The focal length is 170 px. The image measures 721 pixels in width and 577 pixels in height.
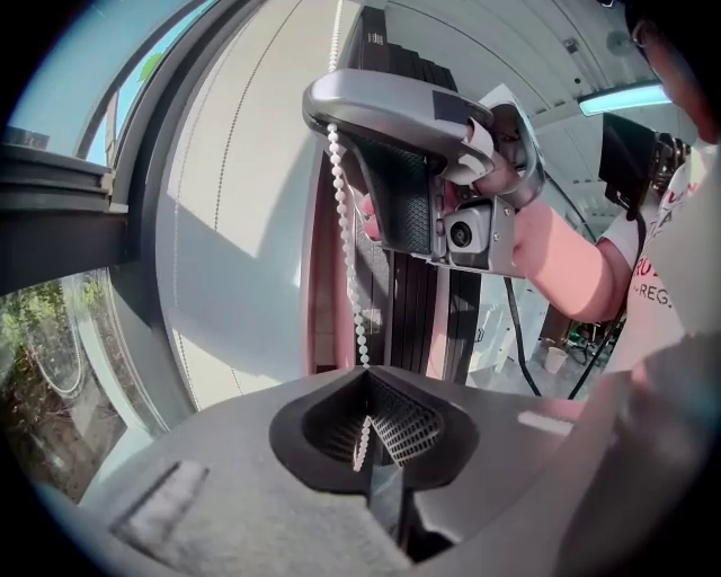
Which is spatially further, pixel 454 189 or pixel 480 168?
pixel 454 189

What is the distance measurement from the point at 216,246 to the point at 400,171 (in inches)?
9.42

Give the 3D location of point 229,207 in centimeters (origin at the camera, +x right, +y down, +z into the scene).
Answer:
(-17.4, -10.3, 18.0)

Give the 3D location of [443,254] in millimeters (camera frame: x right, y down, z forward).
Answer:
(71, -27, 136)

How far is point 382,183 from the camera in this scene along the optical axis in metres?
0.115

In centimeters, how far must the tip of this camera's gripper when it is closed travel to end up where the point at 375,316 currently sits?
18.8

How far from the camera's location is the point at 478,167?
3.86 inches

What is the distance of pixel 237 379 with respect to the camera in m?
0.232

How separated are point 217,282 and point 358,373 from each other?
0.780ft

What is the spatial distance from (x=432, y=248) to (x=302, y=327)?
0.650 feet

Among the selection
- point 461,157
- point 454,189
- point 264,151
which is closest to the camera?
point 461,157

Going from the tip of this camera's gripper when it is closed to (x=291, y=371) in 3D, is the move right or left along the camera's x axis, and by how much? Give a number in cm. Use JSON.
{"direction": "left", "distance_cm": 12.1}

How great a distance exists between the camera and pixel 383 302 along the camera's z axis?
0.965 feet

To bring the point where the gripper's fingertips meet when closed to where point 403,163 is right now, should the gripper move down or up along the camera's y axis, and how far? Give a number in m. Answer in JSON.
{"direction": "up", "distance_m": 0.148}

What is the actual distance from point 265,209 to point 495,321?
1.534 m

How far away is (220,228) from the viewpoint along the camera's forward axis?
183 mm

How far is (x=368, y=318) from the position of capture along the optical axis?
29.5 centimetres

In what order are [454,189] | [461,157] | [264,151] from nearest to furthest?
[461,157] < [454,189] < [264,151]

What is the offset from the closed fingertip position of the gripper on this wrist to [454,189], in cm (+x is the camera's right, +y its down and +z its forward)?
(7.4, -13.7, 1.6)

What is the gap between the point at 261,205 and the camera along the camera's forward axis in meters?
0.189

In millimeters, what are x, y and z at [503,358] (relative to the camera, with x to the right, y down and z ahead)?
(1377, 711, 1284)

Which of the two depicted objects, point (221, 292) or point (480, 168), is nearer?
point (480, 168)

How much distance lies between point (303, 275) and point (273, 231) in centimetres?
7.0

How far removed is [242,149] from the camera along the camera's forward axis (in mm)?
164

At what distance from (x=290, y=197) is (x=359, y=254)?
0.133 meters

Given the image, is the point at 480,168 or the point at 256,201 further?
the point at 256,201

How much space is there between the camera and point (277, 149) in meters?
0.175
